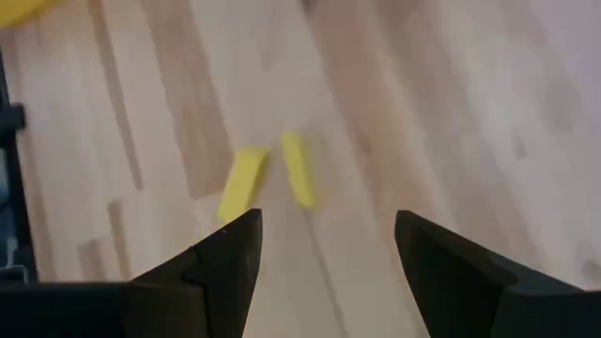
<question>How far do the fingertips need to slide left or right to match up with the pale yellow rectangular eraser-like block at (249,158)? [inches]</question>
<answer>2.0in to the left</answer>
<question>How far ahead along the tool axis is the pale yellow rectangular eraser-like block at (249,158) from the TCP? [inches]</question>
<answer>about 4.9in</answer>
